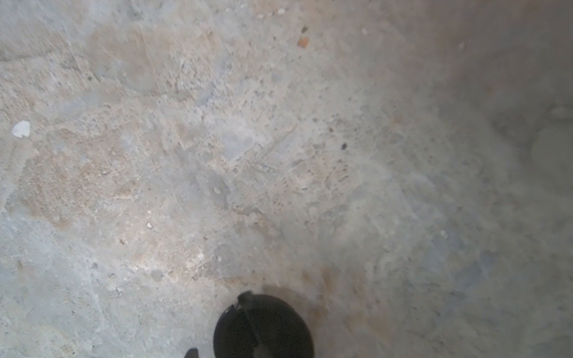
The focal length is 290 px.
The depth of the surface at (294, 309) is 4.1 in.
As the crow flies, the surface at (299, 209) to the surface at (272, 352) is 1.9 in.
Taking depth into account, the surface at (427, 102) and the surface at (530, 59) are 1.1 in apart.
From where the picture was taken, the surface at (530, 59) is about 4.1 in away.
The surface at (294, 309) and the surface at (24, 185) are 4.8 in apart.
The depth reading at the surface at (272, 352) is 4.0 in.
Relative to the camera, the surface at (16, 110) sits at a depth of 4.0 in.
